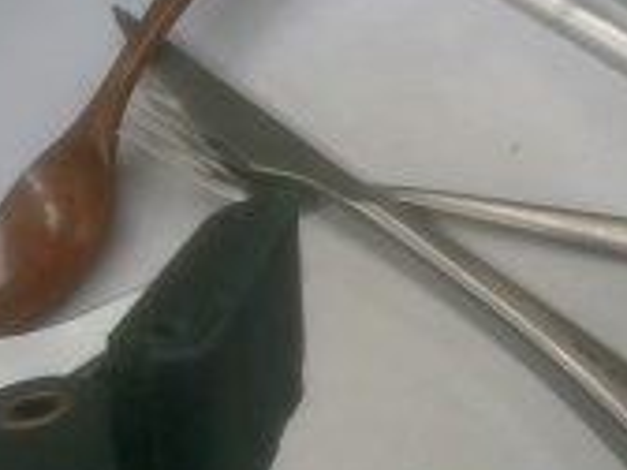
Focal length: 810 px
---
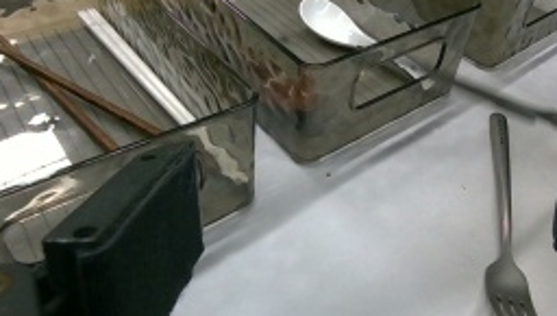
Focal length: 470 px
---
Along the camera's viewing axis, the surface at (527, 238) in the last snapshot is 261mm out.
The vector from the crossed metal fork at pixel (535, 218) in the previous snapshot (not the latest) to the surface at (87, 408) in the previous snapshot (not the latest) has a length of 163mm.
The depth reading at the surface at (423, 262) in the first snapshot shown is 222mm.
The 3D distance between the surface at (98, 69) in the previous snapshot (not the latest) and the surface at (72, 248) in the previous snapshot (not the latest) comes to 83mm.
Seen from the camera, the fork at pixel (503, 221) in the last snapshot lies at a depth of 264mm.
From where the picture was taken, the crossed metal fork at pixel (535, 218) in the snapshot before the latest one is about 214mm away.
